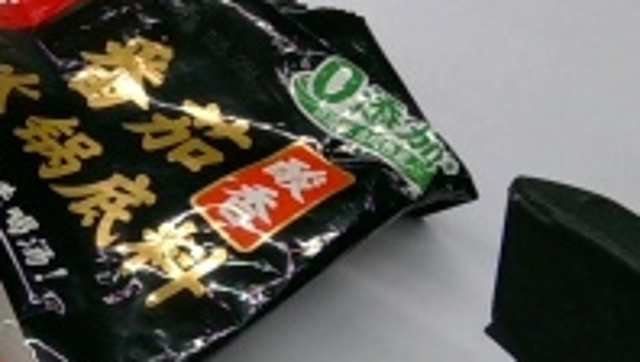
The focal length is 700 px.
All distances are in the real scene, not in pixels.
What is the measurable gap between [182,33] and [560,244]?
0.11 m

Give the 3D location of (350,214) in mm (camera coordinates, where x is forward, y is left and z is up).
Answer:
(144, -5, -7)

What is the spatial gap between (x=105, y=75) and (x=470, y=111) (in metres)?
0.12

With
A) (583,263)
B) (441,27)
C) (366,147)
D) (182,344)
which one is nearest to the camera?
(583,263)

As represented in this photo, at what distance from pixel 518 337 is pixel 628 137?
0.531ft

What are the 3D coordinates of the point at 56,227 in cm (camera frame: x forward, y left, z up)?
(12.7, 5.0, -0.9)

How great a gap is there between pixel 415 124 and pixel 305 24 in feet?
0.16

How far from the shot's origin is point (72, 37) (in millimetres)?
168

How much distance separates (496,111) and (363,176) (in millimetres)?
94

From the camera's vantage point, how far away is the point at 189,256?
0.13 metres

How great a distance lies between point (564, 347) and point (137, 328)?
0.215ft

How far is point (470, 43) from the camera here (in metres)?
0.26

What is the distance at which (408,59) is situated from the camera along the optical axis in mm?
240

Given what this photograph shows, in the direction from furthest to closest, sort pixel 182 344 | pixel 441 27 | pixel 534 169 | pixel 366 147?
pixel 441 27 → pixel 534 169 → pixel 366 147 → pixel 182 344

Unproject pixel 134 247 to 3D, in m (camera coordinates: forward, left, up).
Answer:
(0.129, 0.035, -0.013)

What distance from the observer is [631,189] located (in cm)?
22.3

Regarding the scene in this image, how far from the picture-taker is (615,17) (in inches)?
11.64

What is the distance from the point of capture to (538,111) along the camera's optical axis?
0.24 metres

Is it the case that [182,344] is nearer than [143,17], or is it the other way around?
[182,344]

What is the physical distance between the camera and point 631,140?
24.1 centimetres

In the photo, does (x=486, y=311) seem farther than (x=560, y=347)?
Yes

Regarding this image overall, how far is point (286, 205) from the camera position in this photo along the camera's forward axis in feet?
0.47
